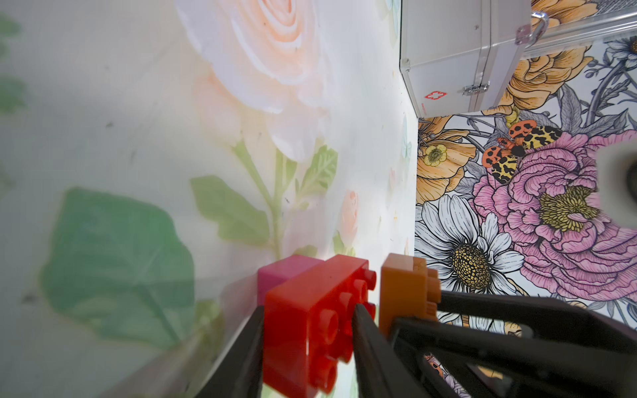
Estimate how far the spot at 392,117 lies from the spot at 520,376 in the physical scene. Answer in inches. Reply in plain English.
Taking depth into account, the spot at 520,376 and the spot at 392,117 are 12.5 inches apart.
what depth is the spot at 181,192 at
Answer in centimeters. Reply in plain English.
Measured from the camera, the spot at 181,192 is 7.4 centimeters away.
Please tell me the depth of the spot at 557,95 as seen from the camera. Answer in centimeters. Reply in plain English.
The camera is separated from the spot at 557,95 by 52.3 centimeters.
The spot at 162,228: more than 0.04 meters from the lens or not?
Yes
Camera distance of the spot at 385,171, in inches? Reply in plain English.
From the lens, the spot at 385,171 is about 12.1 inches away.
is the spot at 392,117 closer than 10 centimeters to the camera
No
